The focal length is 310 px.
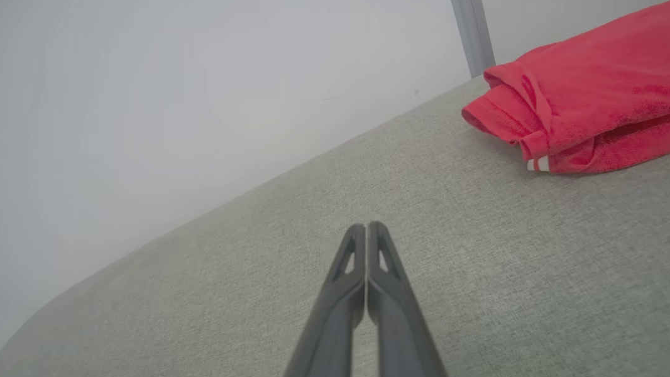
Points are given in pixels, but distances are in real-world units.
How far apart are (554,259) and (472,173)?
97mm

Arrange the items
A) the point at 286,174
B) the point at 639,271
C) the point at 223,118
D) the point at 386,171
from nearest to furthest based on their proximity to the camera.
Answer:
the point at 639,271, the point at 386,171, the point at 286,174, the point at 223,118

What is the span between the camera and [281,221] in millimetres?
332

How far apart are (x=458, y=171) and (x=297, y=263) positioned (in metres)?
0.157

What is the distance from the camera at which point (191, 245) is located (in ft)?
1.323

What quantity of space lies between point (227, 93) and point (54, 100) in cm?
28.3

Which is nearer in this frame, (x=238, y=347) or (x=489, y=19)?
(x=238, y=347)

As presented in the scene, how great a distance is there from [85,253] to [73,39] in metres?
0.462

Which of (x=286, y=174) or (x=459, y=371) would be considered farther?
(x=286, y=174)

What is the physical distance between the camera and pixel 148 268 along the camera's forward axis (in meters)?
0.419

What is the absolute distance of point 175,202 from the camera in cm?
66.2

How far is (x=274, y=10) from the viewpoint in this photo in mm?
491

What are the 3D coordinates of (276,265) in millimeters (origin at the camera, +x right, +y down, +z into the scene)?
(-51, 68, 281)

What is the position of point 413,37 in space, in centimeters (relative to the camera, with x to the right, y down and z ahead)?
(13.6, -26.3, 52.1)

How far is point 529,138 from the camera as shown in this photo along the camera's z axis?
0.193m

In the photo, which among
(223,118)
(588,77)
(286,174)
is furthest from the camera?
(223,118)

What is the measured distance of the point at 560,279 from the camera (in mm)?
159

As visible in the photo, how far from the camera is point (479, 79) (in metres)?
0.391

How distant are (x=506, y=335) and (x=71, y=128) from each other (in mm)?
712

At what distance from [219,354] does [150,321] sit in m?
0.121

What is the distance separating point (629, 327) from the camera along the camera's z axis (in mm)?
131

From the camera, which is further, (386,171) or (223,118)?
(223,118)

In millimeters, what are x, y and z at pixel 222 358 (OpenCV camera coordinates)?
(-82, 124, 236)
